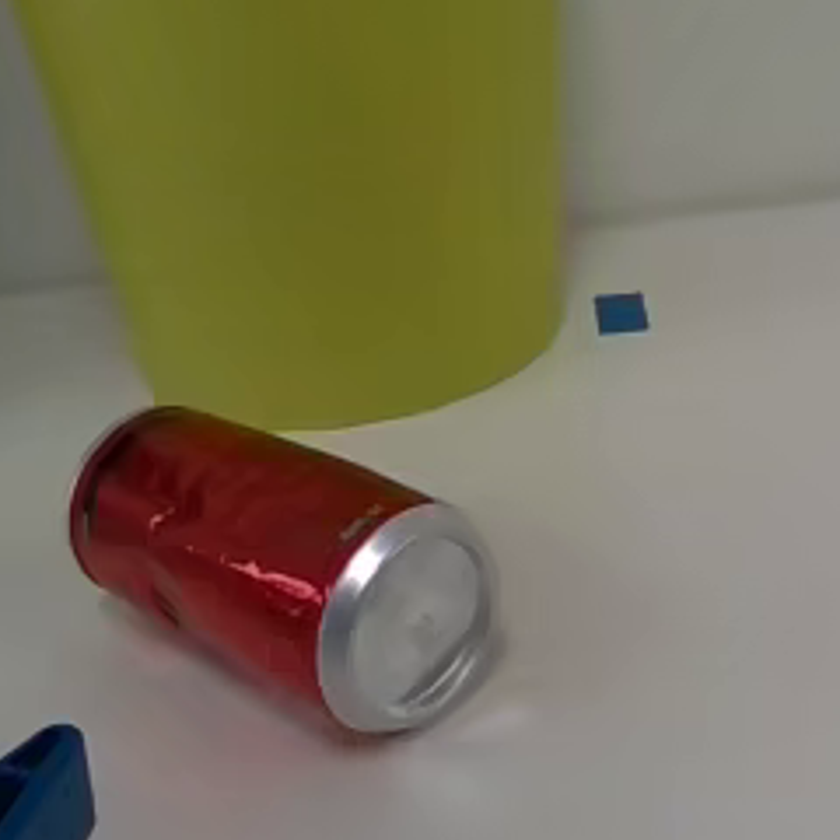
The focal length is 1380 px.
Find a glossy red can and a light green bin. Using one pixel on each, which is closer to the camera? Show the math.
Glossy red can: at (288, 568), depth ≈ 29.2 cm
Light green bin: at (285, 19), depth ≈ 38.9 cm
Depths: 29.2 < 38.9
Closer to the camera: glossy red can
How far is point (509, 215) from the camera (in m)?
0.457
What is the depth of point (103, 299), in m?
0.585
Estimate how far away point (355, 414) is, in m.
0.453
